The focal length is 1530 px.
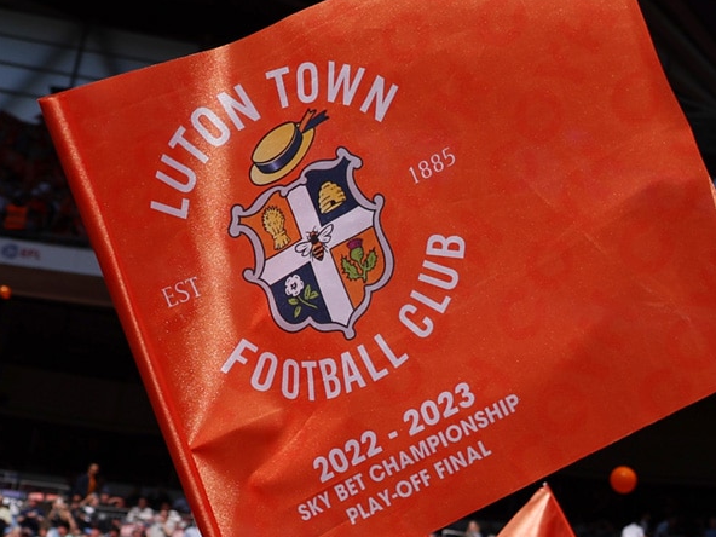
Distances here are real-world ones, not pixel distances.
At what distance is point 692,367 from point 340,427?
0.84m

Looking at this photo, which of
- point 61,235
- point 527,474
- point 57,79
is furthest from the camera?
point 57,79

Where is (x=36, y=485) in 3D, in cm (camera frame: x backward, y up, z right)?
(-2288, -319, -471)

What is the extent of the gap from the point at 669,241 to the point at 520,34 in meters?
0.63

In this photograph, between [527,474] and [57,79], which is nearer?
[527,474]

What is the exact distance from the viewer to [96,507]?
65.7ft

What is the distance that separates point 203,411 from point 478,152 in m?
0.91

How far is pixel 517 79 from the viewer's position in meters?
3.77

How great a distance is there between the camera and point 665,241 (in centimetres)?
361

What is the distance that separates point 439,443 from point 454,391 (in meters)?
0.13

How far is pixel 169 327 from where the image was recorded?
3.71 meters

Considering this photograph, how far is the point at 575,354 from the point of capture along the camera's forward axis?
11.8 feet

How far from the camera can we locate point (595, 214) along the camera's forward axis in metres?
3.67

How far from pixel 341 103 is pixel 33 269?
22518 mm

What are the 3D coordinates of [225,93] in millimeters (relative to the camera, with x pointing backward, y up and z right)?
(-3811, 431, -326)

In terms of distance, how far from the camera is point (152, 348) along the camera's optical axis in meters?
3.68

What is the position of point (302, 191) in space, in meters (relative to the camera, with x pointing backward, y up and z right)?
(-3.77, 0.19, -0.13)

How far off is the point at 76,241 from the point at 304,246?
22319mm

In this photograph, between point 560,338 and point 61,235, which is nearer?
point 560,338

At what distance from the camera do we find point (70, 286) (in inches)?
1038

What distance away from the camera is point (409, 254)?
146 inches

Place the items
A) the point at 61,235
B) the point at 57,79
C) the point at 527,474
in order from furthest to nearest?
the point at 57,79 → the point at 61,235 → the point at 527,474

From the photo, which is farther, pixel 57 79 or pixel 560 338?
pixel 57 79
